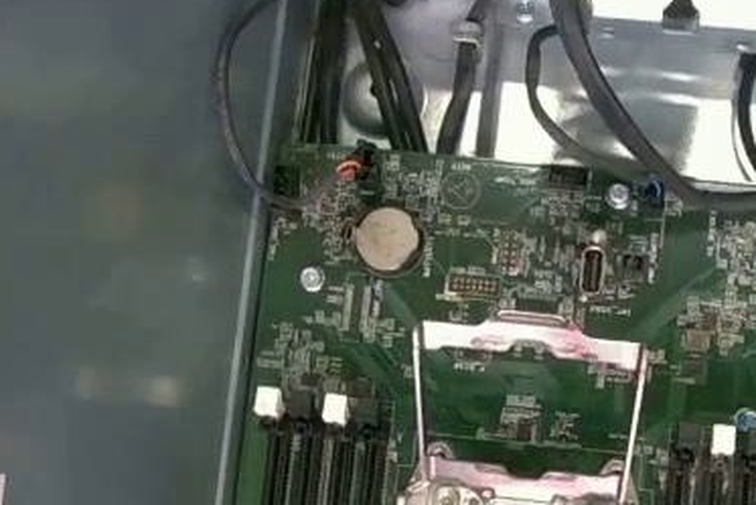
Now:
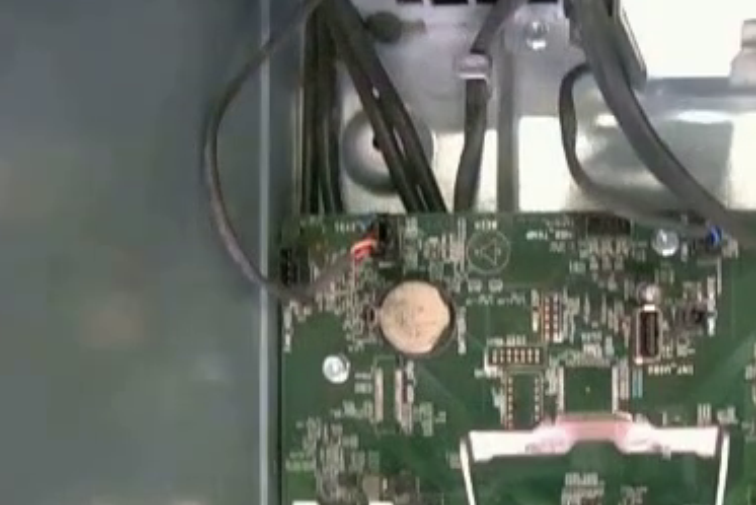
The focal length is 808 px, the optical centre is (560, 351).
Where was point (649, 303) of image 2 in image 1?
[595, 244]
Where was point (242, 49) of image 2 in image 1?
out of view
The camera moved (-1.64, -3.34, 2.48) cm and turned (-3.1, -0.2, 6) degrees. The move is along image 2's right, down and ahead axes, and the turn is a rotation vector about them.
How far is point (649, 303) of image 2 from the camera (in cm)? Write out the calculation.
In image 1: (595, 244)
Lens distortion: small
With the camera's turn undone = (595, 244) rotated by (3.1, 0.2, -6) degrees = (584, 196)
Parallax in y = 196 - 303 = -107 px
Pixels from centre = 196 - 351 = -155 px
Depth = (focal length · move down - pixels from centre · move ahead) / parallax = (808 · (-3.34) - (-155) · 2.48) / (-107) = (-2698.72 - (-384.4)) / (-107) = -2314.32 / (-107) = 21.6 cm
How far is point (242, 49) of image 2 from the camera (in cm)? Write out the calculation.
In image 1: out of view, so can't triangulate
Depth ≈ 21.2 cm
